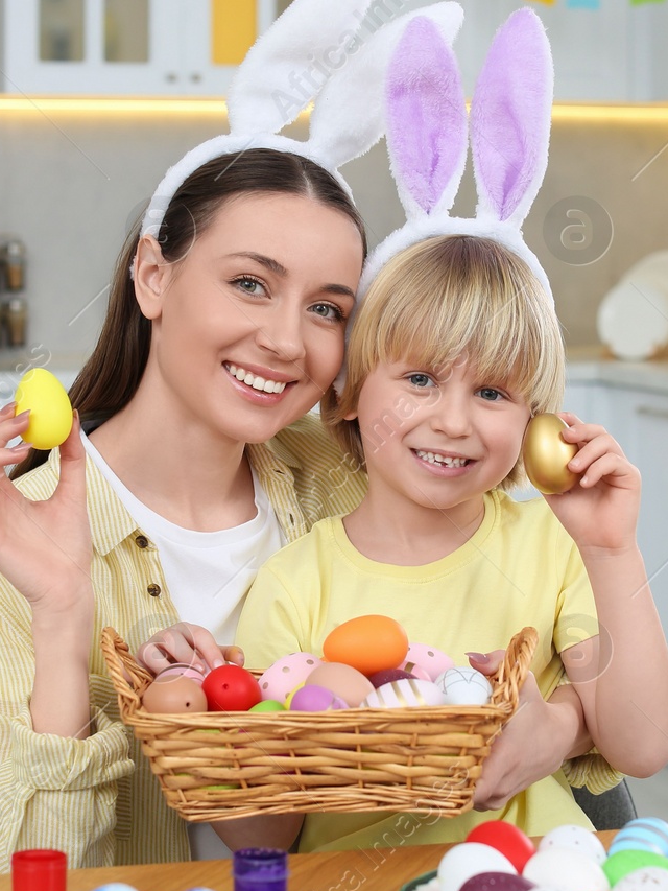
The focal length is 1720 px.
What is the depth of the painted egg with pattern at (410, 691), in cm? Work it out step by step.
Opposite edges: (366, 698), (444, 695)
Actual size ≈ 5.7 cm
Size in pixels = √((444 − 366)² + (698 − 695)²) = 78 px
Distance from the camera = focal length × actual size / size in pixels = 1720 × 5.7 / 78 = 125.7 cm
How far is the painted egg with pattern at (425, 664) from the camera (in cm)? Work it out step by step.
Opposite edges: (408, 647), (455, 664)
Actual size ≈ 4.2 cm
Size in pixels = √((455 − 408)² + (664 − 647)²) = 50 px
Distance from the camera = focal length × actual size / size in pixels = 1720 × 4.2 / 50 = 144.5 cm
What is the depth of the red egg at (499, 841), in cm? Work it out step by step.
Opposite edges: (475, 826), (530, 858)
Actual size ≈ 4.2 cm
Size in pixels = √((530 − 475)² + (858 − 826)²) = 64 px
Distance from the camera = focal length × actual size / size in pixels = 1720 × 4.2 / 64 = 112.9 cm
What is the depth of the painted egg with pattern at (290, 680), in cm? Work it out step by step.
Opposite edges: (306, 652), (263, 699)
Actual size ≈ 5.0 cm
Size in pixels = √((306 − 263)² + (699 − 652)²) = 64 px
Distance from the camera = focal length × actual size / size in pixels = 1720 × 5.0 / 64 = 134.4 cm
